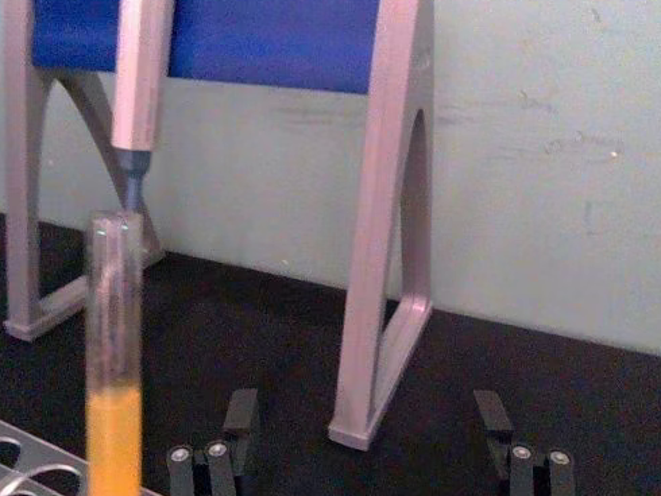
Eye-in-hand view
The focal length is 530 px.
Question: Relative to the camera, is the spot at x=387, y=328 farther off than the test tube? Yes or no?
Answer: Yes.

